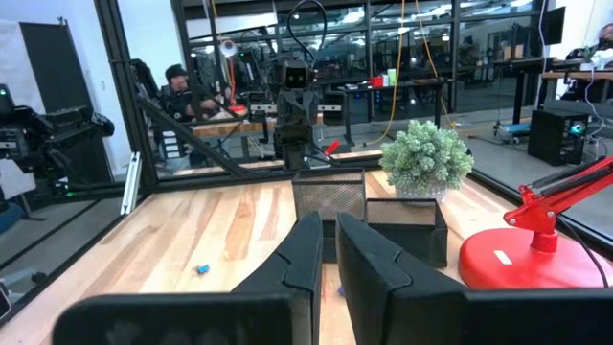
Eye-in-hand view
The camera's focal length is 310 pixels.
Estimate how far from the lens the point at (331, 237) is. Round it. ~43 centimetres
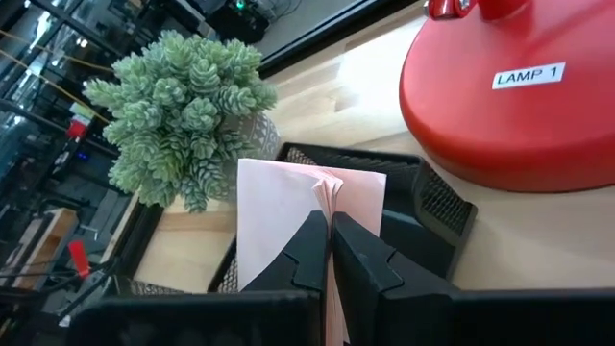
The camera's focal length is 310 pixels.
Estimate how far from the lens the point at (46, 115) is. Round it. ~336 centimetres
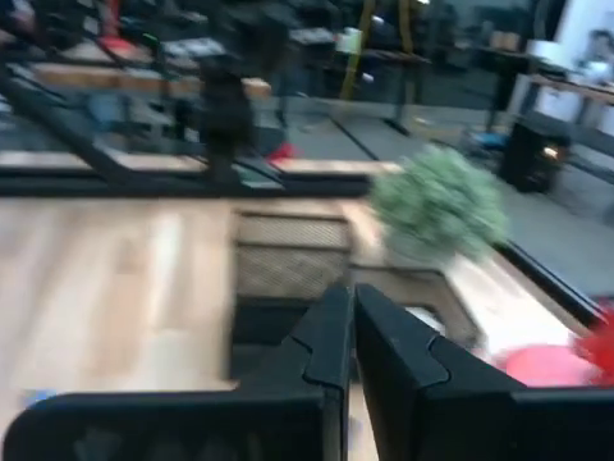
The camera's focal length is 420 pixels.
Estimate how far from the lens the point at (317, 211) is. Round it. ~62 centimetres
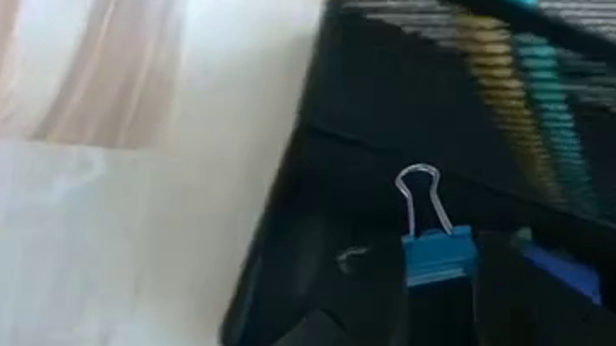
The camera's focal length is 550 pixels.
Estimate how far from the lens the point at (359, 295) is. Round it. ~8 centimetres
